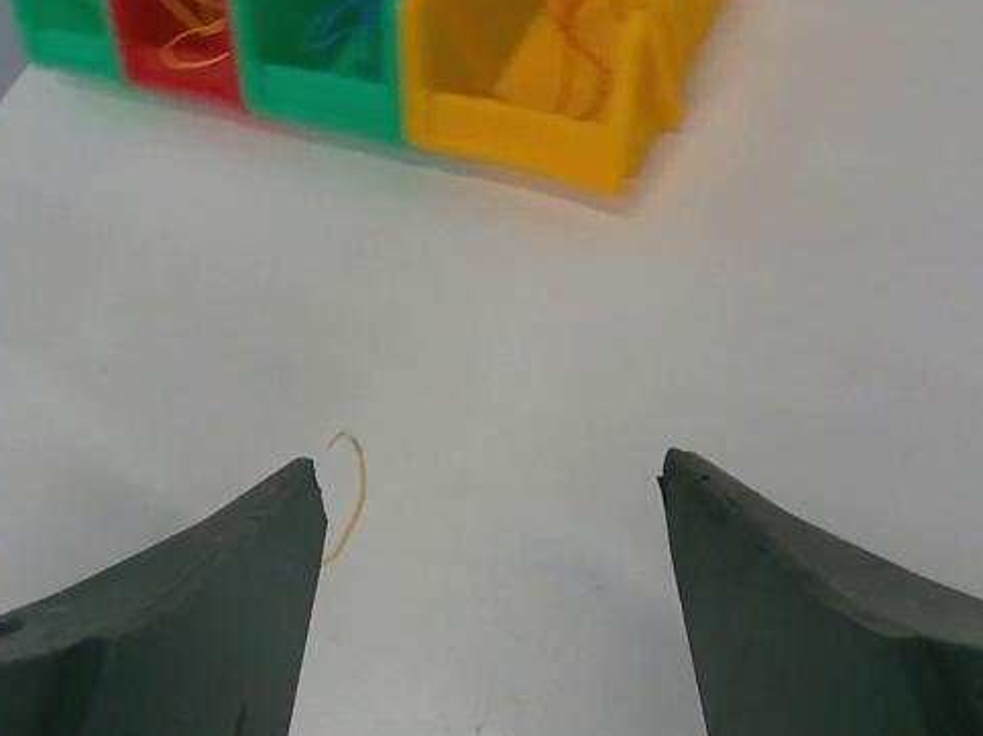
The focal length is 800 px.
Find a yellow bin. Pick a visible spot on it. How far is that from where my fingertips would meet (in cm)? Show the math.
Where the fingertips would meet: at (493, 474), depth: about 14.9 cm
Yellow bin: at (560, 9), depth: about 42.4 cm
Ahead = object depth - fingertip depth = 42.4 - 14.9 = 27.5 cm
Right of the fingertips: about 3.3 cm
Down from the fingertips: about -21.7 cm
Straight-line distance = sqrt(ahead^2 + right^2 + down^2) = sqrt(27.5^2 + 3.3^2 + (-21.7)^2) = 35.2 cm
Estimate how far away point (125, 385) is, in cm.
44.6
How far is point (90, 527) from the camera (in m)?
0.41
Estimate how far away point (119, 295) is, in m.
0.48
